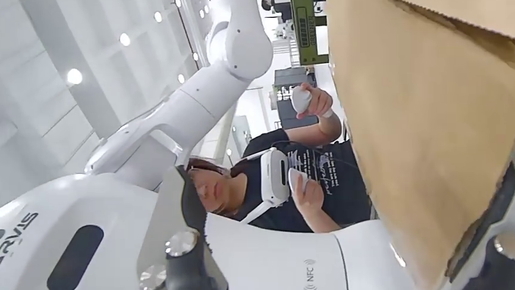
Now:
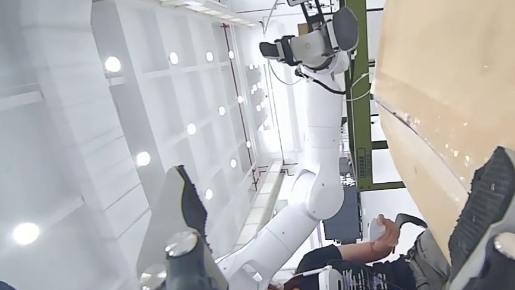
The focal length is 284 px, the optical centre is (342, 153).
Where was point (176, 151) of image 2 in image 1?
[111, 67]
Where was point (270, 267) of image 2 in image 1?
[188, 133]
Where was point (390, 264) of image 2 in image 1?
[339, 144]
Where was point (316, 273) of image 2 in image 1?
[259, 155]
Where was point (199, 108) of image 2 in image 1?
[130, 14]
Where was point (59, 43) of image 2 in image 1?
out of view
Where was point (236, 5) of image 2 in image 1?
out of view
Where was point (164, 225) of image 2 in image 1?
on the gripper
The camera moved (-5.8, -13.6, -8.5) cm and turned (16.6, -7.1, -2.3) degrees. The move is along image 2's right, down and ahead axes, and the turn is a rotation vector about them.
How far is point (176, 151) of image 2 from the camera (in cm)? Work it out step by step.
Same point in image 1: (111, 67)
Lens distortion: too large to triangulate
Depth by eye: about 547.2 cm
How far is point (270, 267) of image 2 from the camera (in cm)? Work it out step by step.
Same point in image 1: (188, 133)
Lens distortion: small
Corrected for the turn = (188, 133) rotated by (-16.6, 7.1, 2.3) degrees = (228, 210)
Parallax in y = 210 - 267 = -57 px
Pixels from centre = 210 - 153 = 57 px
Depth = (focal length * move down - pixels from centre * move ahead) / parallax = (284 * (-13.6) - 57 * (-8.5)) / (-57) = (-3862.4 - (-484.5)) / (-57) = -3377.9 / (-57) = 59.3 cm
